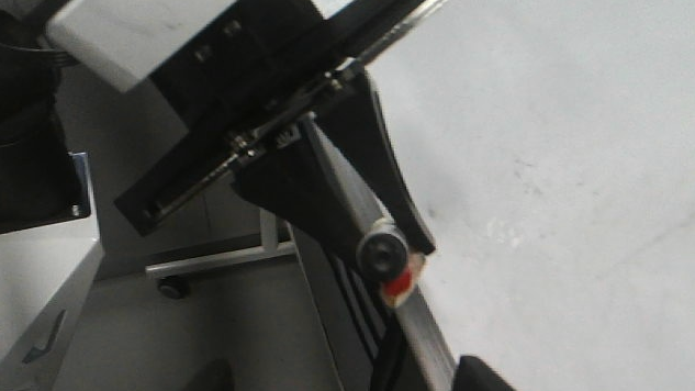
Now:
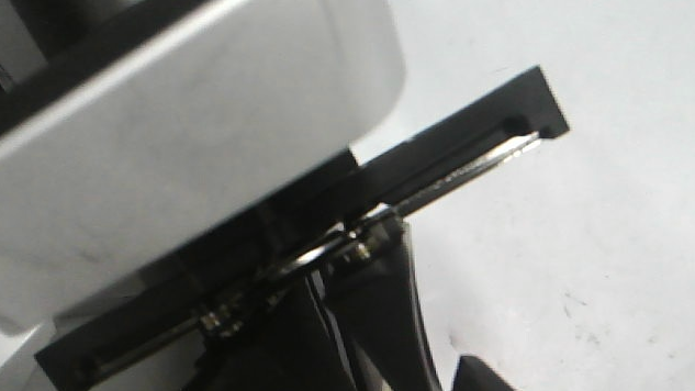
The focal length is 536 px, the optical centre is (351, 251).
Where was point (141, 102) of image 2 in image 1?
moved
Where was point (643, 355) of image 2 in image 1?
[575, 196]
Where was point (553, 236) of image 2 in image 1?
[506, 116]
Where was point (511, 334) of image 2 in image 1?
[475, 200]
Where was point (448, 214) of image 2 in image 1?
[421, 114]
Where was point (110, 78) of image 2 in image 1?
moved
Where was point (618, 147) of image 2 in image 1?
[555, 34]
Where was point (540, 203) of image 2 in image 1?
[495, 91]
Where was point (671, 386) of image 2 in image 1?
[596, 214]
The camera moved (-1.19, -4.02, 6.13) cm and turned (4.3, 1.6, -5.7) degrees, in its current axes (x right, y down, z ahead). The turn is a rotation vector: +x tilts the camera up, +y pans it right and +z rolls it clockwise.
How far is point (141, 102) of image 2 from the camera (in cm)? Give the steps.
Same point in image 1: it moved, so can't triangulate
Depth by eye ≈ 6.7 cm
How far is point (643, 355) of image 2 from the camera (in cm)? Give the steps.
Same point in image 1: (575, 196)
Lens distortion: small
Without the rotation = (575, 196) rotated by (-4.3, -1.6, 5.7) degrees = (559, 258)
Parallax in y = 258 - 355 = -97 px
Pixels from centre = 258 - 251 = 7 px
Depth = (focal length * move down - pixels from centre * move ahead) / parallax = (536 * (-4.02) - 7 * 6.13) / (-97) = (-2154.72 - 42.91) / (-97) = -2197.63 / (-97) = 22.7 cm
